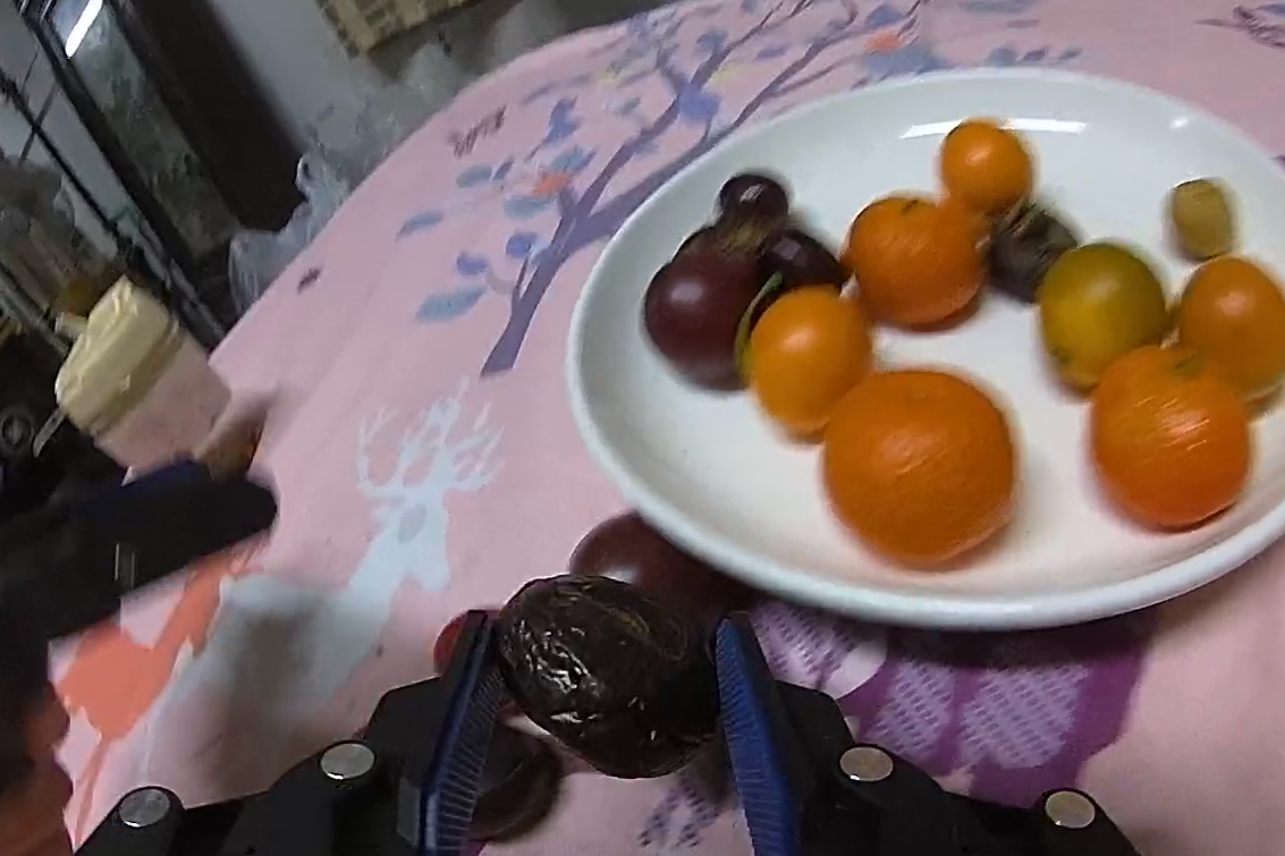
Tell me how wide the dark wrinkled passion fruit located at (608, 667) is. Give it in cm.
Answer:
Approx. 4.4 centimetres.
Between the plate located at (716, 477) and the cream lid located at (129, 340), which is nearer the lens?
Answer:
The plate.
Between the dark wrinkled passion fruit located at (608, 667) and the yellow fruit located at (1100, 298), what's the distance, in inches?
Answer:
Approx. 5.6 inches.
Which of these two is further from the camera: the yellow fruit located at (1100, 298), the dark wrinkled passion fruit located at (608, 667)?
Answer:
The yellow fruit.
